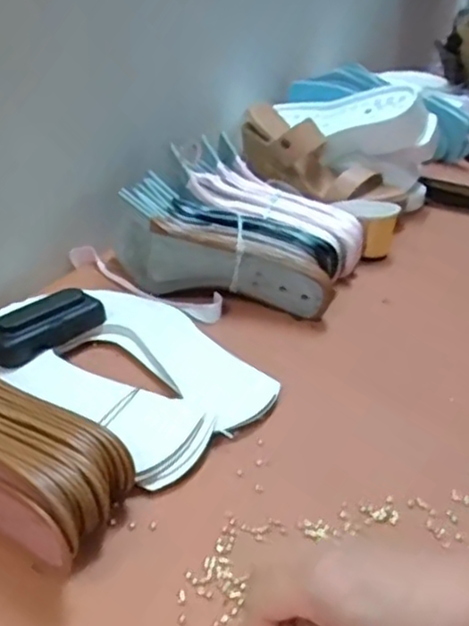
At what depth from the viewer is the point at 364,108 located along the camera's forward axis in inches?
33.58

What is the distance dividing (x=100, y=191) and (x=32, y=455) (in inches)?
15.26

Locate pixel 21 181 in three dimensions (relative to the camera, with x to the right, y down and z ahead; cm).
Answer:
(-21.1, -13.1, 67.0)

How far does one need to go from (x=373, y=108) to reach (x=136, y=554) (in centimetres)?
62.5

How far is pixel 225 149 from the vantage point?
30.84 inches

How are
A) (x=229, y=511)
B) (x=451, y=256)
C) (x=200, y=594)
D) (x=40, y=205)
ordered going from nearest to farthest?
1. (x=200, y=594)
2. (x=229, y=511)
3. (x=40, y=205)
4. (x=451, y=256)

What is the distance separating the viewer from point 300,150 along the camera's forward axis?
0.827 m

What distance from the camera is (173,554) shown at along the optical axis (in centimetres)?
41.3

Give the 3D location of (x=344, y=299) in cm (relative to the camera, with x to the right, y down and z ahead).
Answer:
(10.7, -1.4, 67.6)

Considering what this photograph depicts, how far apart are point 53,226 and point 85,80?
161 mm

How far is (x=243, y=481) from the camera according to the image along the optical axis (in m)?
0.466

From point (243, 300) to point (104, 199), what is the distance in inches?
7.62

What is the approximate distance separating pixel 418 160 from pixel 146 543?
62.7cm

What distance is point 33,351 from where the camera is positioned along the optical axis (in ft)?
1.816

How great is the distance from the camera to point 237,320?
2.105 ft

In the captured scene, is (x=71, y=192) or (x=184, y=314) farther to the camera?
(x=71, y=192)

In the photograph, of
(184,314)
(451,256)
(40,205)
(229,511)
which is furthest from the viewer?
(451,256)

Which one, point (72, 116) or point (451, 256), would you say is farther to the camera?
point (451, 256)

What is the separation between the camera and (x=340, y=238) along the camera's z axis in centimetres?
69.2

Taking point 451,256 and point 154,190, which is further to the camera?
point 451,256

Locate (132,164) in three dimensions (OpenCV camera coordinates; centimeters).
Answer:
(-11.3, -16.4, 75.2)

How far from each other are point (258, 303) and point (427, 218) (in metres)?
0.316

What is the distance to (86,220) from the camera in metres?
0.715
